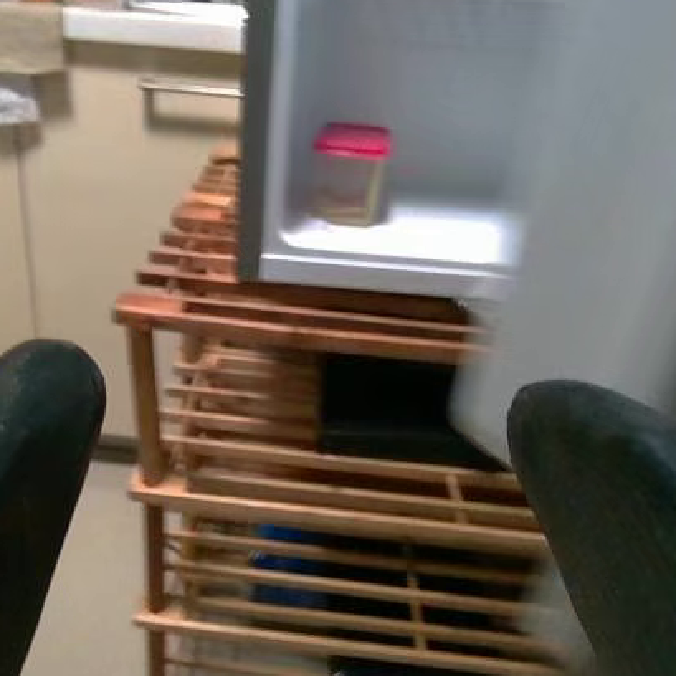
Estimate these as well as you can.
1. What does the pink-lidded jar measure across? (Unit: centimetres) Roughly is fine. Number only.
6
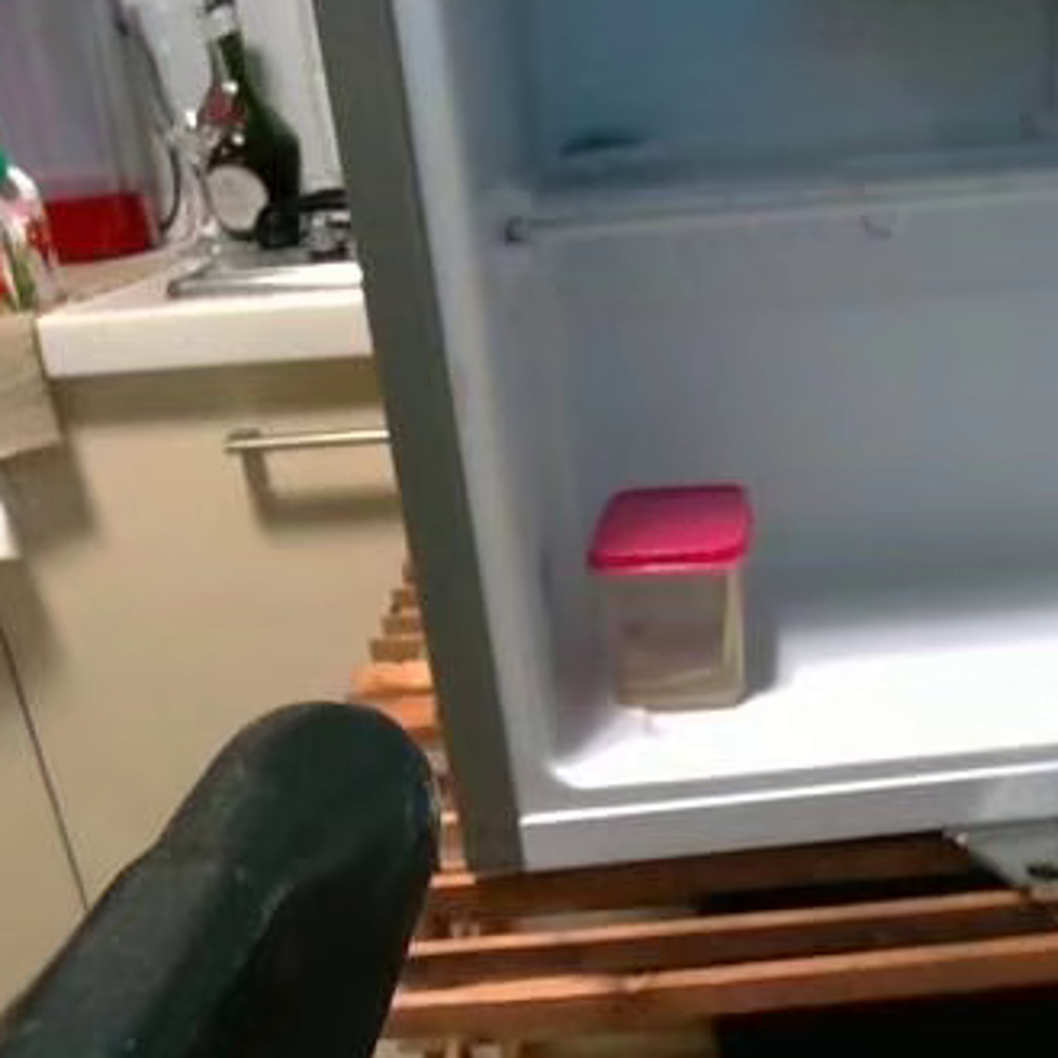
2. What does the container measure across? (Unit: centimetres) Roughly is fine. Number only.
5
